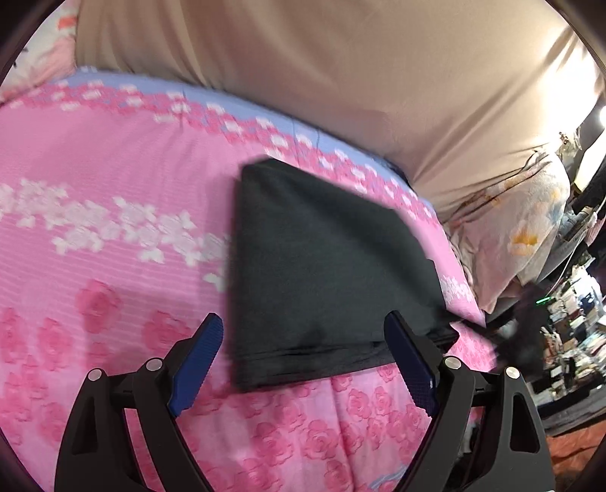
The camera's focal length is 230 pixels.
Query: Tell me the distance between the camera and pixel x=198, y=87. Give it in centimetres.
Result: 37.4 cm
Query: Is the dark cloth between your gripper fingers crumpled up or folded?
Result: It is folded into a fairly neat, flat shape.
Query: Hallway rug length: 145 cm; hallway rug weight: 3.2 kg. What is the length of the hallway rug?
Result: 145 cm
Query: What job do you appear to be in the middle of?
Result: Folding a dark garment or cloth
Query: Are the camera and the beige curtain at x=341, y=76 separated by more than 70 cm? True or false?
Result: false
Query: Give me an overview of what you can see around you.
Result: A dark folded piece of fabric lies on a pink floral sheet, with two black gripper fingers with blue pads reaching in from the bottom. Beige fabric hangs behind it, a light patterned cushion or bundle of cloth sits to the right, and there is clutter beyond at the right edge.
